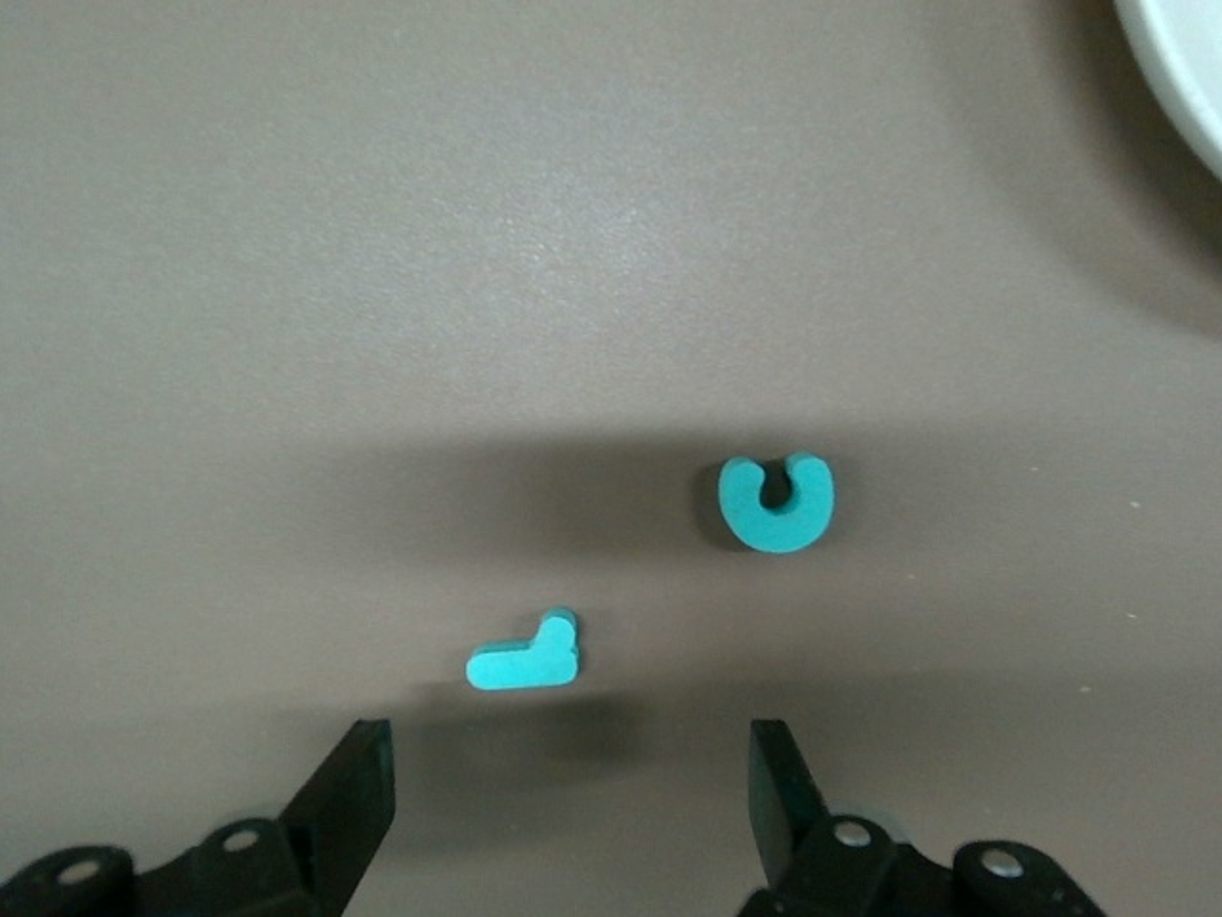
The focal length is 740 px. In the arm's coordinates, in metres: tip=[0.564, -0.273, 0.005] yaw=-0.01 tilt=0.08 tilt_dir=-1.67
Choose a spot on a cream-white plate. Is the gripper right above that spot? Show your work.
Cream-white plate: pixel (1188, 58)
Where the gripper would land: (574, 713)
Error right in the picture: about 0.127 m
Error up in the picture: about 0.141 m
Picture right, in the arm's axes = (cos(yaw), sin(yaw)) = (cos(-0.01), sin(-0.01)) = (1.000, -0.010)
Picture up, in the arm's axes = (-sin(yaw), cos(yaw)) = (0.010, 1.000)
Move = error right * picture right + error up * picture up = 0.127 * (1.000, -0.010) + 0.141 * (0.010, 1.000) = (0.128, 0.140) m
New position = tip + move = (0.564, -0.273) + (0.128, 0.140) = (0.692, -0.133) m
Length of the move = sqrt(0.128^2 + 0.140^2) = 0.190 m
Lined up (within 0.02 m)? 0.190 >= 0.02, so no
